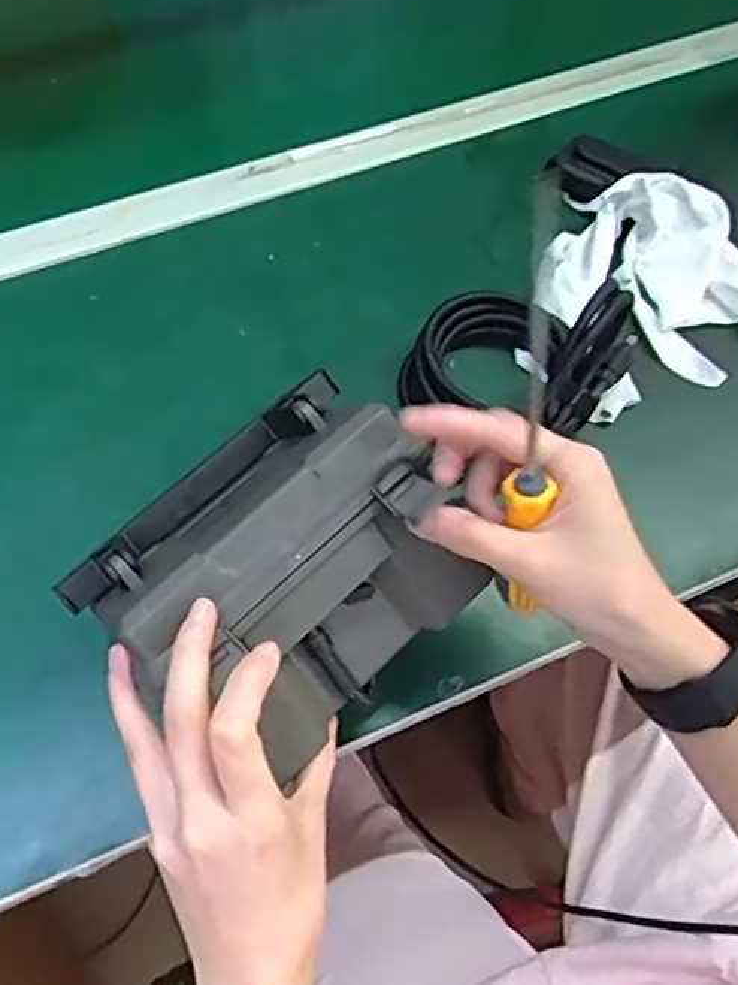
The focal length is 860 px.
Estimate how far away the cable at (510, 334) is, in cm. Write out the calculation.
Opposite edges: (405, 357), (634, 356)
Real size ≈ 14.8 cm
Apparent size = √((634 - 405)² + (357 - 356)²) = 229 px
Depth = focal length × real size / apparent size = 860 × 14.8 / 229 = 55.6 cm
